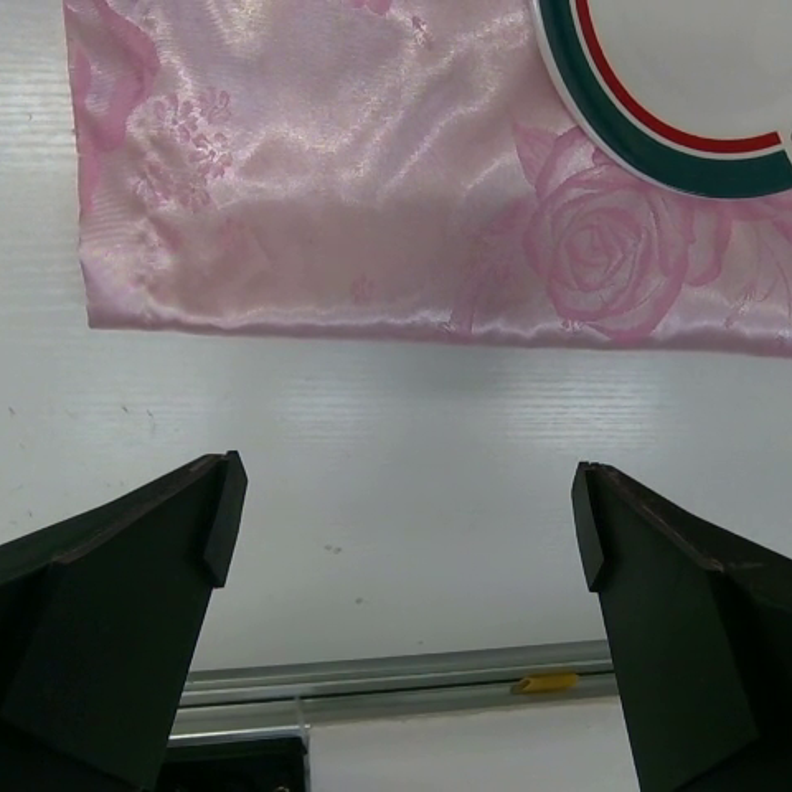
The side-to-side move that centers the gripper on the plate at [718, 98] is 13.2 cm right.
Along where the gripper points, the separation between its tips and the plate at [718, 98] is 20.5 cm.
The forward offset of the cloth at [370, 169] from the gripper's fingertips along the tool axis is 17.2 cm.
